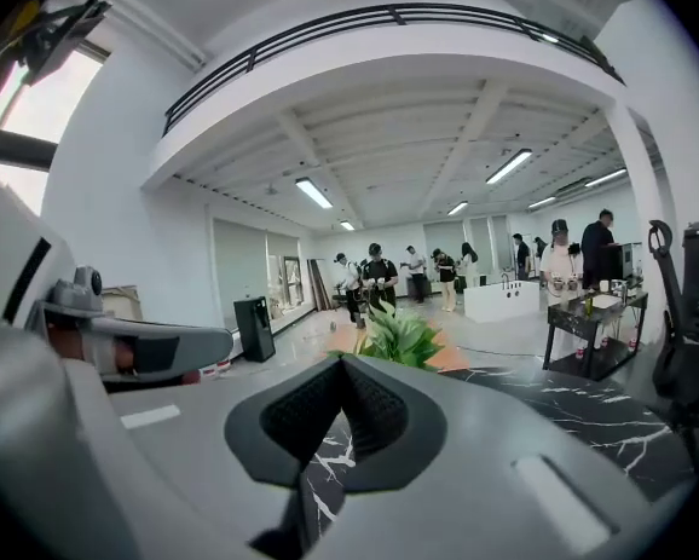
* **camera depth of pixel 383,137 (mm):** 1823
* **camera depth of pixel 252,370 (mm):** 2581
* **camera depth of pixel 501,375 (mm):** 468
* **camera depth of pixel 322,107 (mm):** 1268
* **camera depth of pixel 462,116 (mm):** 1404
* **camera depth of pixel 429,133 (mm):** 1756
